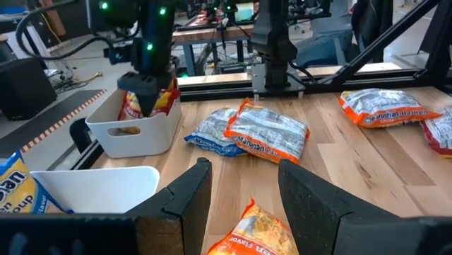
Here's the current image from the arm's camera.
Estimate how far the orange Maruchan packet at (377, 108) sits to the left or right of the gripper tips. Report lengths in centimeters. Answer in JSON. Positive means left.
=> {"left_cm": -26}
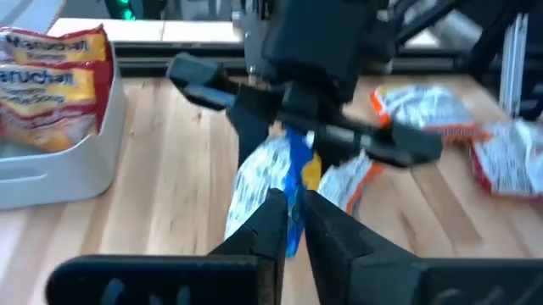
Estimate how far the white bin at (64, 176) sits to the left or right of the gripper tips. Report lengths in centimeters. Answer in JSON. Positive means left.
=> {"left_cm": 20}
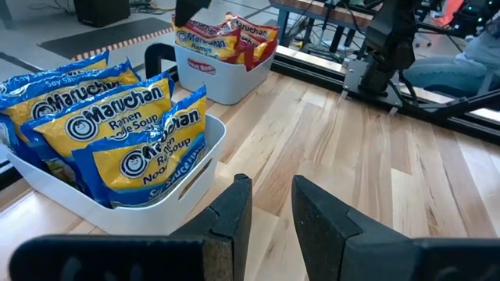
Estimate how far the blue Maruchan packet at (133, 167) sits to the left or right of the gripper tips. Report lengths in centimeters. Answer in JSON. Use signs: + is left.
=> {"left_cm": 10}
